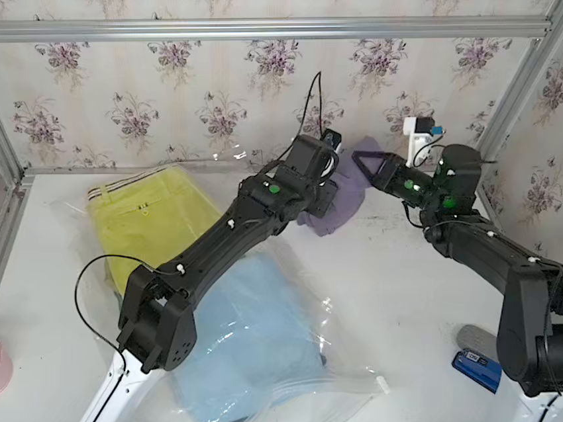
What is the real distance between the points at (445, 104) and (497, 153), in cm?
20.2
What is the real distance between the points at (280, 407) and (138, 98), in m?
0.729
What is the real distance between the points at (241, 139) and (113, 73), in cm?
33.8
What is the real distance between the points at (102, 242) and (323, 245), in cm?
48.1
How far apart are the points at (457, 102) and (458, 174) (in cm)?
49.7
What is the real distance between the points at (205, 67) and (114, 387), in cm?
70.2
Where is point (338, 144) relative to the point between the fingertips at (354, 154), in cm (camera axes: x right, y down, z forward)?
-4.4, -0.9, -6.6
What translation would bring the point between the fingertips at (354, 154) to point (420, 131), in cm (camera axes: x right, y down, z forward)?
9.8, -3.0, -6.9
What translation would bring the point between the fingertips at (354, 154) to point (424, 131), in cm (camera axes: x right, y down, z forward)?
10.2, -2.9, -7.5
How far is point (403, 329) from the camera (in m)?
0.959
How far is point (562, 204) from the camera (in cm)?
99.3
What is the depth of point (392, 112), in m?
1.159
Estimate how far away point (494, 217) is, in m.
1.204
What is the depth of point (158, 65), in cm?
105.7
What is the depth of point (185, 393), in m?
0.825
